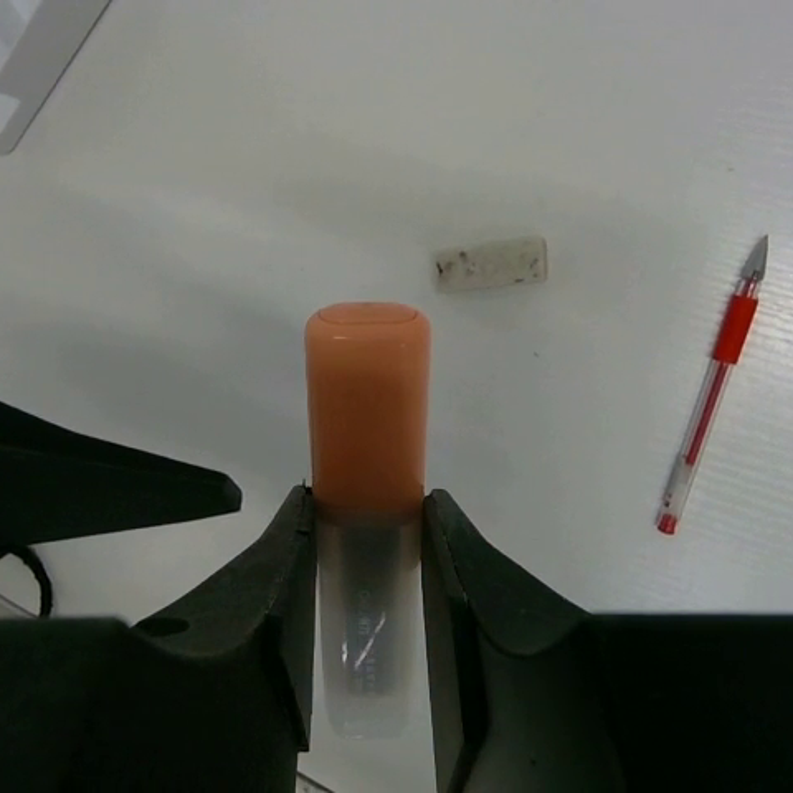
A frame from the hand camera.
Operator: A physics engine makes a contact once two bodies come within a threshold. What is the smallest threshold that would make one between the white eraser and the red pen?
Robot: 3.1 inches
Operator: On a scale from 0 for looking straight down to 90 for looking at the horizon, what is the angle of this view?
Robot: 24 deg
